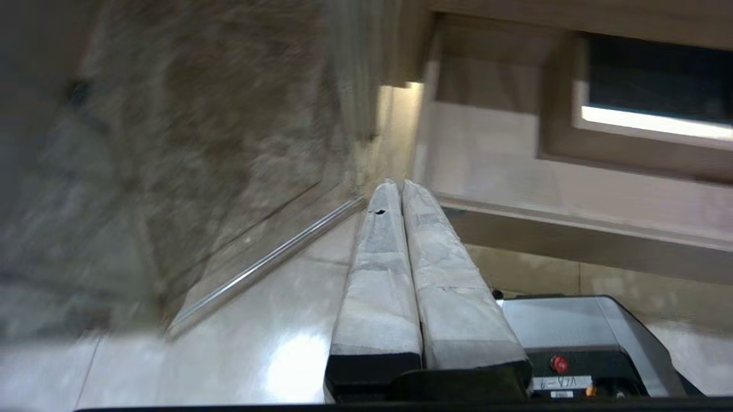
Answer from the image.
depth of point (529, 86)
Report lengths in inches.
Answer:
About 28.0 inches.
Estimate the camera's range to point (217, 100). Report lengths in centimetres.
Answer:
Approximately 89.3 centimetres.
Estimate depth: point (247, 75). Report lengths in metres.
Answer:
Its depth is about 0.915 metres.
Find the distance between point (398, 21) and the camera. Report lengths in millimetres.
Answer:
The camera is 594 millimetres from point (398, 21).
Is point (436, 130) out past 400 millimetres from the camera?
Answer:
yes
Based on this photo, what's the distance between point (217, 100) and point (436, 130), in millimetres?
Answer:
Around 545 millimetres, point to point.
